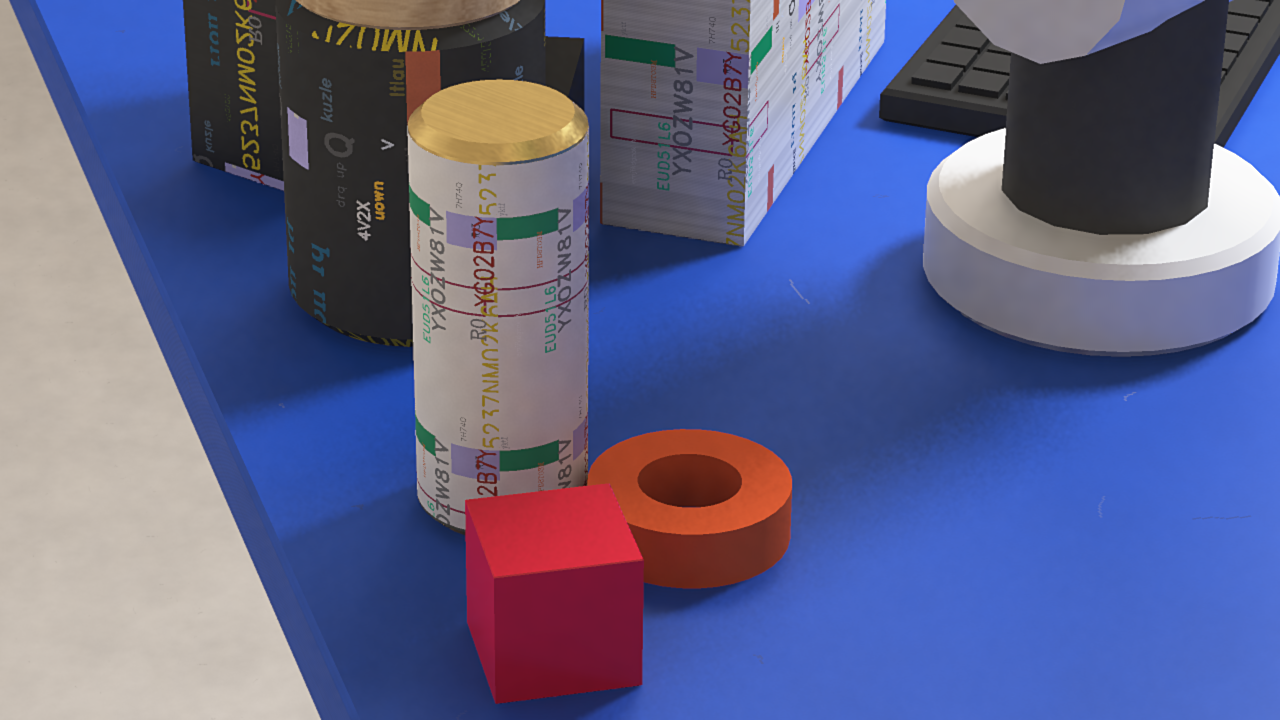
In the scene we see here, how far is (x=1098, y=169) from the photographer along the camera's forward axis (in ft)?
3.627

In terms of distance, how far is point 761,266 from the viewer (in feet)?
3.838

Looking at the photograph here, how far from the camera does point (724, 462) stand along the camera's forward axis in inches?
39.88

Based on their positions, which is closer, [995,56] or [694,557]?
[694,557]

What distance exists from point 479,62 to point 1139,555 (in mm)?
265

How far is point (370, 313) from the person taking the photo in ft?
3.623

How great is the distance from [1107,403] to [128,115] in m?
0.416

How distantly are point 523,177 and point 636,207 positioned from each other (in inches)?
9.70

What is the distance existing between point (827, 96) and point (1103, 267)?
201mm

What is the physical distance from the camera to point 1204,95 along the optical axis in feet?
3.624

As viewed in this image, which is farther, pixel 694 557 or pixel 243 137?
pixel 243 137

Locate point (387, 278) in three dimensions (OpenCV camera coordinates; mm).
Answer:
(-84, -27, 1096)

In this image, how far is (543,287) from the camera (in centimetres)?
96.4

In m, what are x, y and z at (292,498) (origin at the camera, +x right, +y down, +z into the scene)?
(-0.109, 0.043, 1.028)

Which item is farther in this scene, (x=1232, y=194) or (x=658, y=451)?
(x=1232, y=194)

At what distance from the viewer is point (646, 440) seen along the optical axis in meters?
1.023

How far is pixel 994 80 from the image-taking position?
50.10 inches
